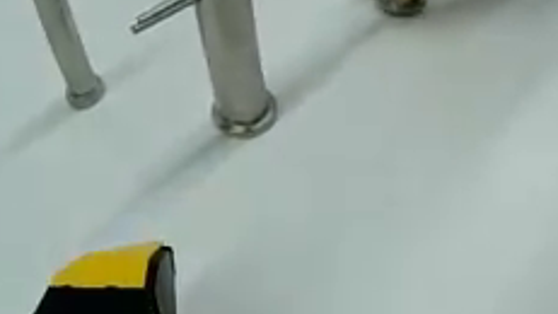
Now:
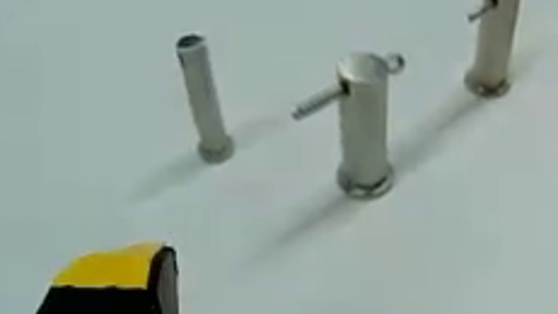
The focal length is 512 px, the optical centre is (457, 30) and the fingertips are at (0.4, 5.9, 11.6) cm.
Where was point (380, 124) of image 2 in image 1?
[246, 37]
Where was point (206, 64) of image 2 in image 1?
out of view
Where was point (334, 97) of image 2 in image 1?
[186, 4]
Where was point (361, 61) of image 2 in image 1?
out of view
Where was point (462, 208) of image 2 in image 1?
[361, 143]
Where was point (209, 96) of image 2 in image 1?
[67, 30]
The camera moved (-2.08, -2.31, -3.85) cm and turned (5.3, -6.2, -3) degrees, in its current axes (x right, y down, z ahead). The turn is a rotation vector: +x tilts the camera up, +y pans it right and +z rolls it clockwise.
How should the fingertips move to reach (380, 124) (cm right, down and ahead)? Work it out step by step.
In image 1: (246, 37)
Lens distortion: too large to triangulate
Depth ≈ 20.2 cm
Right of the camera = (x - centre x) * depth / focal length = (380 - 457) * 20.2 / 512 = -3.0 cm
Down from the camera = (y - centre y) * depth / focal length = (124 - 30) * 20.2 / 512 = 3.7 cm
From the fingertips = (right, down, depth) - fingertips = (-3.0, 3.7, 20.2) - (0.4, 5.9, 11.6) = (-3.4, -2.2, 8.6) cm
Is that point where the fingertips would close? no
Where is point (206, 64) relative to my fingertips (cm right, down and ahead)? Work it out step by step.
In image 1: out of view, so can't triangulate
Depth ≈ 19.6 cm
Right of the camera ≈ -10.5 cm
Down from the camera ≈ 1.4 cm
From the fingertips = (right, down, depth) - fingertips = (-10.5, 1.4, 19.6) - (0.4, 5.9, 11.6) = (-10.9, -4.5, 8.0) cm
Is that point where the fingertips would close? no
